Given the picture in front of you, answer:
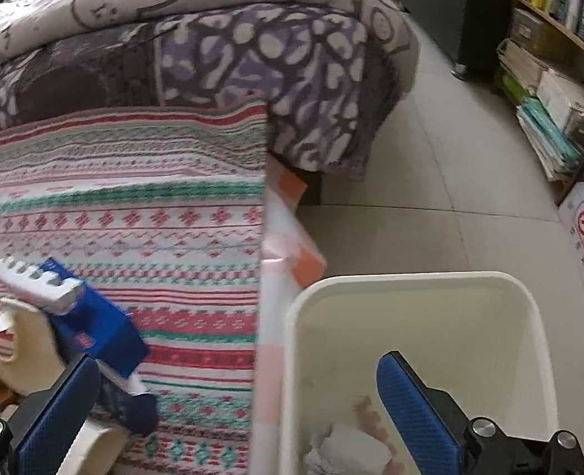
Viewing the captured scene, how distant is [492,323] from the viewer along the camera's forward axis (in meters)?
0.28

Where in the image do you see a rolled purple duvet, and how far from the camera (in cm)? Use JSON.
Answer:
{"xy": [185, 44], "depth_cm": 38.0}

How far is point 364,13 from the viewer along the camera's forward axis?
0.40 m

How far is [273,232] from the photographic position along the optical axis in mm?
295

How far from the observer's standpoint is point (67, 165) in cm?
34.6

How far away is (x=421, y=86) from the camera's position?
92.3 cm

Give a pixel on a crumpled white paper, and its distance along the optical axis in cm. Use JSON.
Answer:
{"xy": [346, 455], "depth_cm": 35.3}

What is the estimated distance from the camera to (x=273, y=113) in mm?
406

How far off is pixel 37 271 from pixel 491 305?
0.38 meters

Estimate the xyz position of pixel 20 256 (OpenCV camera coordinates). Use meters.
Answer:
(-0.281, 0.015, 0.276)

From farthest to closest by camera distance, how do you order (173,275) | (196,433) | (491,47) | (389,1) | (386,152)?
(491,47), (386,152), (389,1), (173,275), (196,433)

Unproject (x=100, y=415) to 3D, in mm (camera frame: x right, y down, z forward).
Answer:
(-137, 130, 198)

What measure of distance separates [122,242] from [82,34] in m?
0.41

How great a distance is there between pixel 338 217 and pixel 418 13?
1113 mm

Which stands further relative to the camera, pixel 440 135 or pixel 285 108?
pixel 440 135

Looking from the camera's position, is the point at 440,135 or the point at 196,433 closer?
the point at 196,433

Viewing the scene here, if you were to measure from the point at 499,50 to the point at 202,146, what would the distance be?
3.289ft

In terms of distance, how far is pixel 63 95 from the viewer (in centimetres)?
40.0

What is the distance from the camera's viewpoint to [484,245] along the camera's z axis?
0.60 meters

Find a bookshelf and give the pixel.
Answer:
(574,10)
